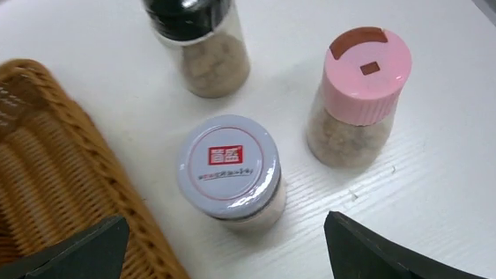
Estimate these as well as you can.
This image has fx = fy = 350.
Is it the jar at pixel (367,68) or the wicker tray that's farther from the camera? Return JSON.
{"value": "wicker tray"}
